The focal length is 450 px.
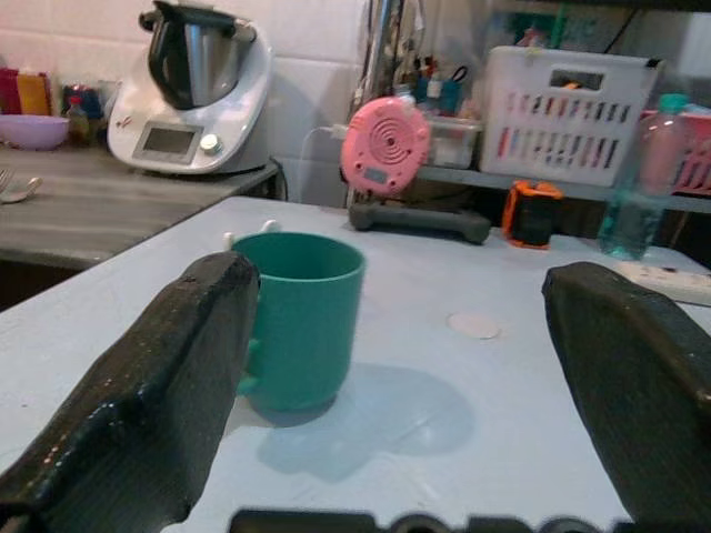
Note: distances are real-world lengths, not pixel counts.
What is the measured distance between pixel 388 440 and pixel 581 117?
2.016ft

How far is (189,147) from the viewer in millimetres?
841

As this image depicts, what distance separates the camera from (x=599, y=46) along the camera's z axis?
90.6 cm

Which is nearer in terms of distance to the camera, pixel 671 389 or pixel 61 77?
pixel 671 389

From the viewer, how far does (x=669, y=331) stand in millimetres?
68

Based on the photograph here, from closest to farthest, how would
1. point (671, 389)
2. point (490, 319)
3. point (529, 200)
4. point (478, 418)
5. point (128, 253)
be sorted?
1. point (671, 389)
2. point (478, 418)
3. point (490, 319)
4. point (128, 253)
5. point (529, 200)

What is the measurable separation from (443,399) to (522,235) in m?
0.410

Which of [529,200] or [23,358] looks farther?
[529,200]

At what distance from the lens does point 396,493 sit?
22.7 centimetres

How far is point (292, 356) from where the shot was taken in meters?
0.241

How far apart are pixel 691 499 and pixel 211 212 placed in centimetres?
68.2

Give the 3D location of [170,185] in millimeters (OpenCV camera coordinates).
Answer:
(-328, -132, 801)

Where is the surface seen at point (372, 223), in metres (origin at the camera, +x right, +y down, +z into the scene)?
(0.025, -0.053, 0.658)

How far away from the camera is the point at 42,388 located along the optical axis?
10.85 inches

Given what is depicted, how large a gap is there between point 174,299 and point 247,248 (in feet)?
0.654

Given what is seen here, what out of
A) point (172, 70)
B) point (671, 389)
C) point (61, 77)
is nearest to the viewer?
point (671, 389)

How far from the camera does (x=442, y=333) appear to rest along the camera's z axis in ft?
1.270

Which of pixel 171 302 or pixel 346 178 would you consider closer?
pixel 171 302

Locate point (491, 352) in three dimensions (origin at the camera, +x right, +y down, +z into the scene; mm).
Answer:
(110, 75, 365)

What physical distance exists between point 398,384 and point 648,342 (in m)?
0.256

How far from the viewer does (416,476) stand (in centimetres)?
23.9

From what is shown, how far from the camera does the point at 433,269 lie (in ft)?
1.754

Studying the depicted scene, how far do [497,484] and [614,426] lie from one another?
188mm
